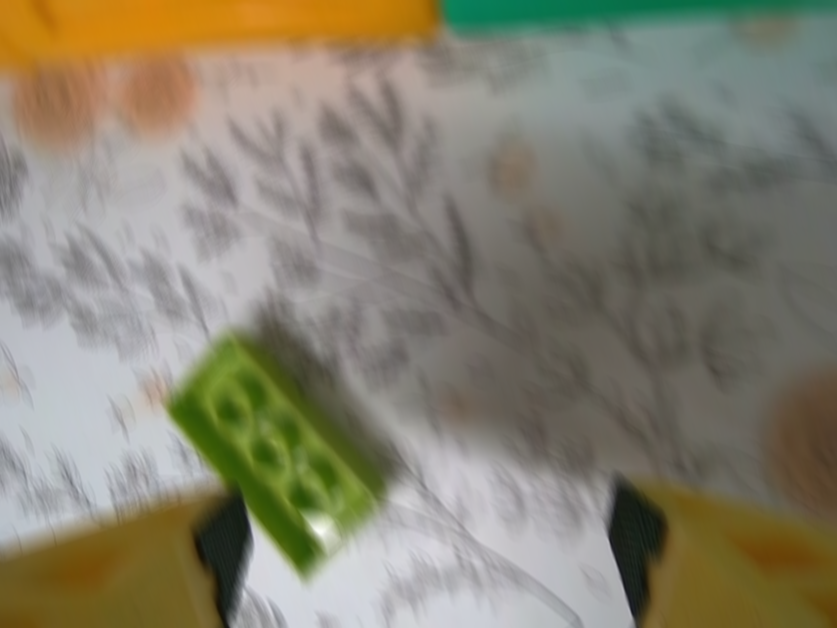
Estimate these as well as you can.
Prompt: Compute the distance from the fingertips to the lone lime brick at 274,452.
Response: Around 0.069 metres

